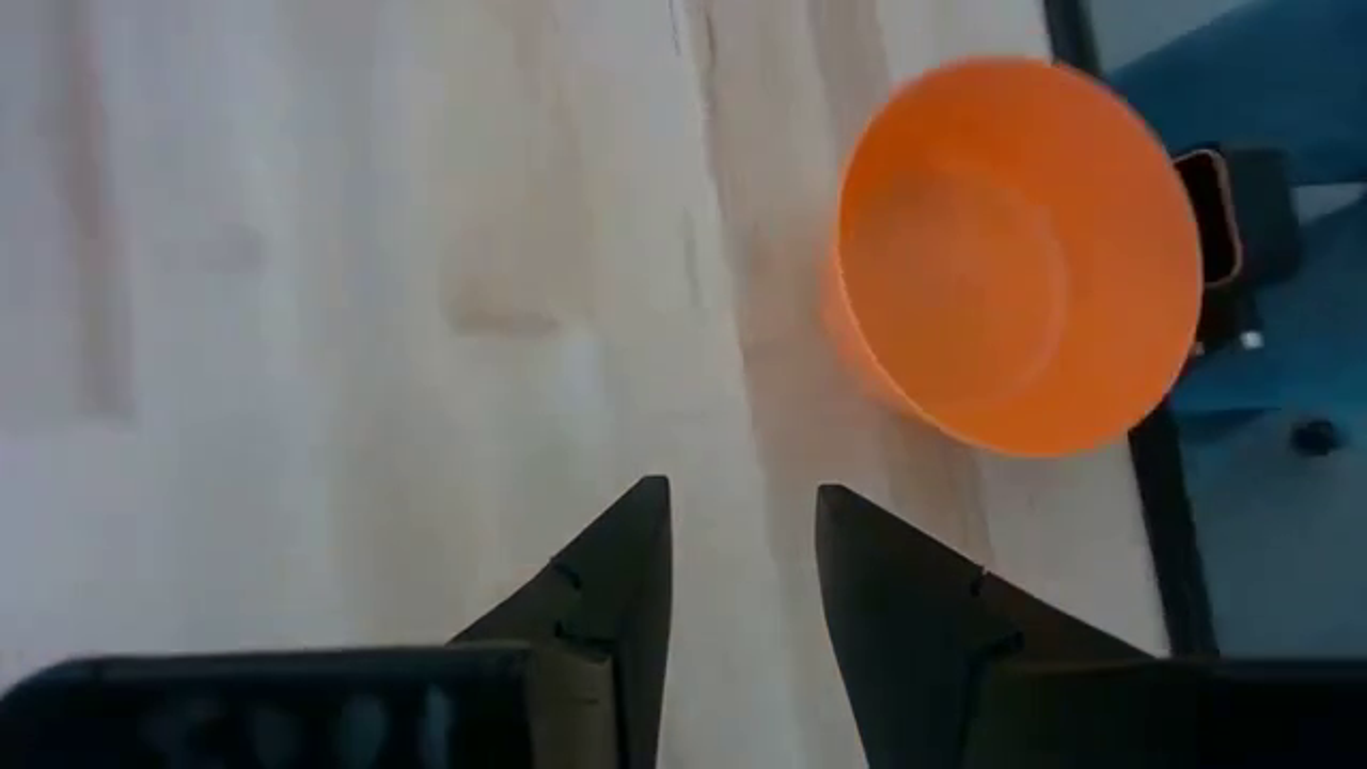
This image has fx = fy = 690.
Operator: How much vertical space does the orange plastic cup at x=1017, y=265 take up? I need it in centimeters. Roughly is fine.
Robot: 5
